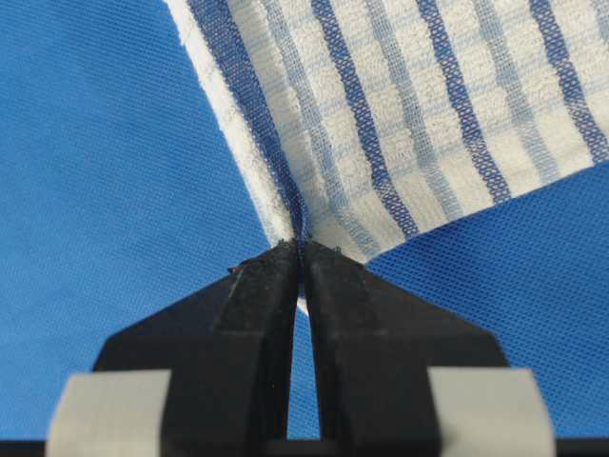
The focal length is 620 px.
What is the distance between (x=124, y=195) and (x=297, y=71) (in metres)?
0.07

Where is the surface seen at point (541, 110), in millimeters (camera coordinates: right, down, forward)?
(62, -32, 158)

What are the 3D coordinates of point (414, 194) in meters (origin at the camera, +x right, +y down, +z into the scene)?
(0.032, -0.011, 0.169)

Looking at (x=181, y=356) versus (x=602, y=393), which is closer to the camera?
(x=181, y=356)

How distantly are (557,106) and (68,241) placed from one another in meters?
0.15

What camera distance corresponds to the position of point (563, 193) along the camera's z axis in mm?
161

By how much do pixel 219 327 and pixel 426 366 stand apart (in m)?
0.03

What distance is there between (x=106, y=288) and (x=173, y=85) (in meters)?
0.07

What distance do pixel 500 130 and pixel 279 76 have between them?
0.06 metres

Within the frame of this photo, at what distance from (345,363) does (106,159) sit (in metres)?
0.14

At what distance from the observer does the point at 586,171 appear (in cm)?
15.9

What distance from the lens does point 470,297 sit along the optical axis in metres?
0.17

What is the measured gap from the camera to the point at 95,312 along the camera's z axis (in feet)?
0.67

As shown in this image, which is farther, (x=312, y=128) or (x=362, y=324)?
(x=312, y=128)

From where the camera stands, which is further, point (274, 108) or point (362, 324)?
point (274, 108)

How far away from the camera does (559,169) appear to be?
0.522 feet

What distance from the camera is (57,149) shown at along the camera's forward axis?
19.7cm

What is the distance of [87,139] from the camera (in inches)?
7.63

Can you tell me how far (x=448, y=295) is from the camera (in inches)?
6.83

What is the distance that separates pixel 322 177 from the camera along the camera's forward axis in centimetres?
17.0

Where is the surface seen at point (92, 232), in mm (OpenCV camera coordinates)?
(-67, -1, 199)
